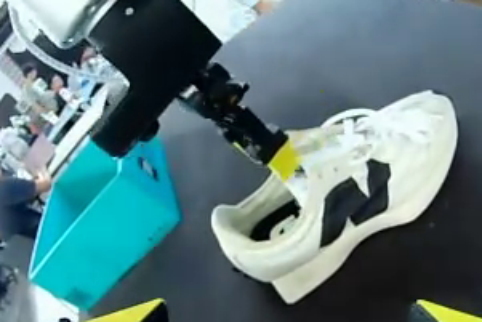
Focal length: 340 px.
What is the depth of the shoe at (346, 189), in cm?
33.5
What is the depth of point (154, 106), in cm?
20.6
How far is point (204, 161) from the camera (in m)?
0.632
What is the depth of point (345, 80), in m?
0.550
